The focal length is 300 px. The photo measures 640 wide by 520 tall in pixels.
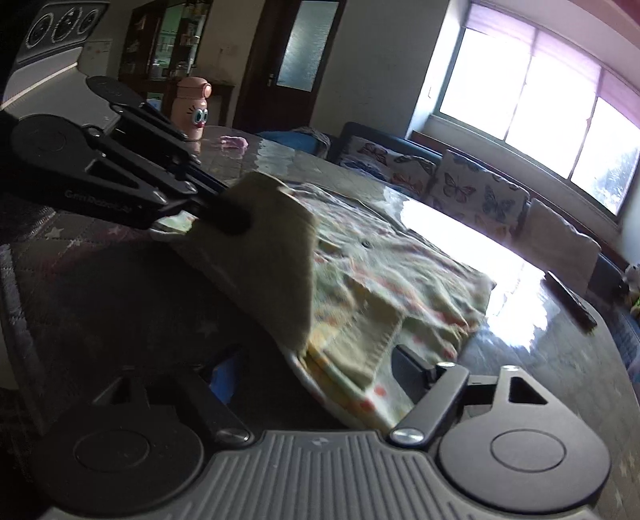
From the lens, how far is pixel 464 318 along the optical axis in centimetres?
26.4

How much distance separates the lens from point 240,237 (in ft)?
0.582

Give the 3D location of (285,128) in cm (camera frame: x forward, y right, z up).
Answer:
(255.2, -33.4, 140.7)

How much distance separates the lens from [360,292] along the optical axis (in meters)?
0.247

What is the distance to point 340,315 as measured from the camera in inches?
8.78

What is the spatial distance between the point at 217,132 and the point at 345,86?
1.674m

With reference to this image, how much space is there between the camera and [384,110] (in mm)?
1876

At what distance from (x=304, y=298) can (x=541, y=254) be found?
185.6 centimetres

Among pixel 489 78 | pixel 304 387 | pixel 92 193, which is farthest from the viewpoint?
pixel 489 78

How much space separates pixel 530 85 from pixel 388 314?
292.5 cm

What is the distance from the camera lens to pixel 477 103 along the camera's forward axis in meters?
2.083

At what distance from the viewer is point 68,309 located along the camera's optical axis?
0.517 ft

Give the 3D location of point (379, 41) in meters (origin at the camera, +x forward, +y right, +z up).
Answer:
(1.644, 0.432, 1.736)

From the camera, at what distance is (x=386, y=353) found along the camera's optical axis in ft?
0.679

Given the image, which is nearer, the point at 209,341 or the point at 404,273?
the point at 209,341

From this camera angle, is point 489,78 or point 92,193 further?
point 489,78

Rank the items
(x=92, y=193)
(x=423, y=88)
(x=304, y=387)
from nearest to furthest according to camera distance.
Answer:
(x=92, y=193) < (x=304, y=387) < (x=423, y=88)

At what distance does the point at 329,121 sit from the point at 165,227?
2.193m

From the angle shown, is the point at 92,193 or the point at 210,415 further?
the point at 92,193

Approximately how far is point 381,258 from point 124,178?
286 millimetres

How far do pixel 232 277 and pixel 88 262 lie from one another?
0.483ft

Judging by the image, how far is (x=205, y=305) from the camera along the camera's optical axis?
20.8 centimetres

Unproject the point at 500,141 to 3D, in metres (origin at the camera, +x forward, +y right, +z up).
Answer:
(2.100, 1.614, 1.210)
